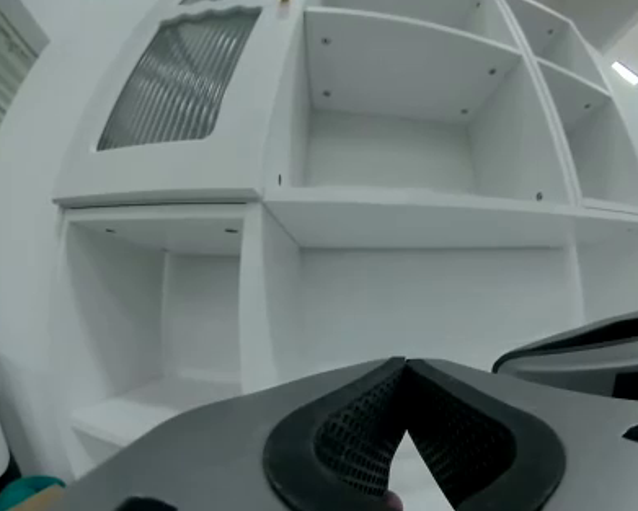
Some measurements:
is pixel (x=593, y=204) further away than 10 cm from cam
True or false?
True
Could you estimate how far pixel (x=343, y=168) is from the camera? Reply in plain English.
Looking through the camera, pixel (x=343, y=168) is about 48.9 cm away.
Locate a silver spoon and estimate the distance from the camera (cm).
No silver spoon in view, so I can't say.
